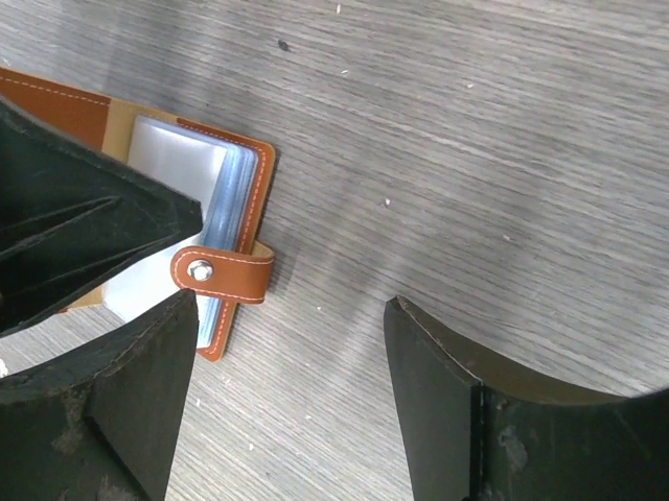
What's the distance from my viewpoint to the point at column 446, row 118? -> 0.166 metres.
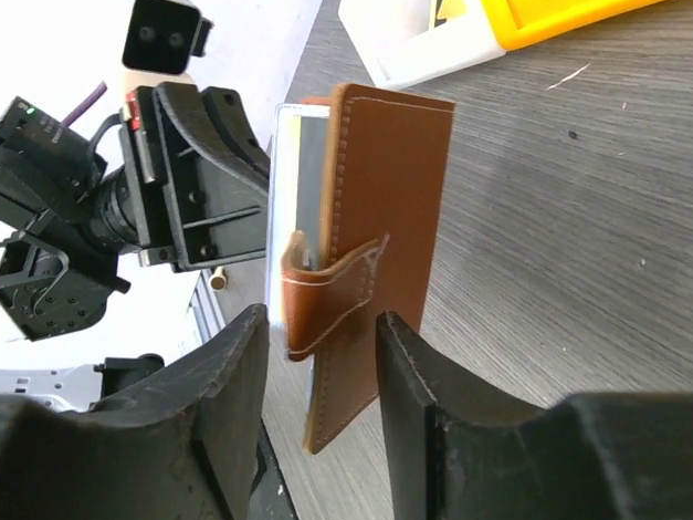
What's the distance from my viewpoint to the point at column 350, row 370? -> 0.153 metres.
